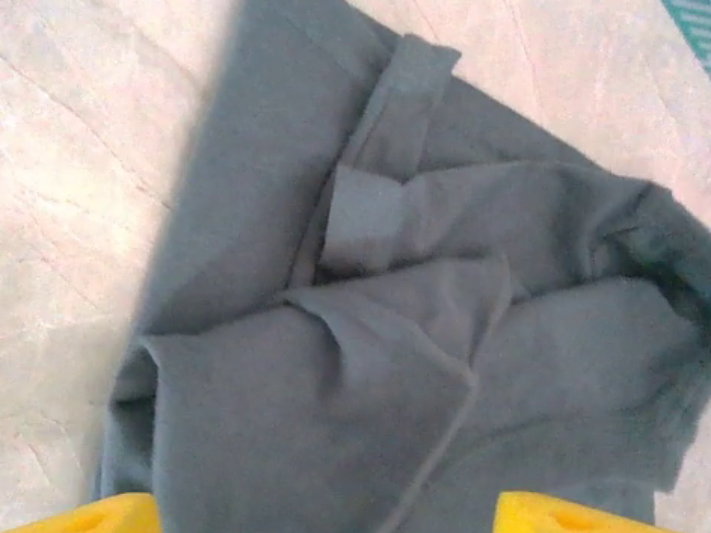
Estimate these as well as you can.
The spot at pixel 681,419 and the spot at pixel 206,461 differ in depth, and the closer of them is the spot at pixel 206,461.
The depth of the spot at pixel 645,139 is thirty-five centimetres.
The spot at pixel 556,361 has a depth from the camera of twenty-six centimetres.
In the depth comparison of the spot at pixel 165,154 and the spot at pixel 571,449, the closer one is the spot at pixel 165,154.
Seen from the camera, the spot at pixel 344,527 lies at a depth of nineteen centimetres.
